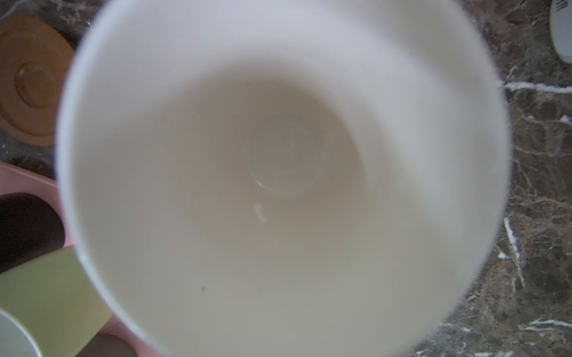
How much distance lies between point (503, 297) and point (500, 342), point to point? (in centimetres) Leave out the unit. 5.8
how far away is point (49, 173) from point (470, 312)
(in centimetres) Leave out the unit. 50.1
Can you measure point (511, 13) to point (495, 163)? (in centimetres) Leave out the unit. 24.7
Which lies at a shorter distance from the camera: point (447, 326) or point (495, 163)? point (495, 163)
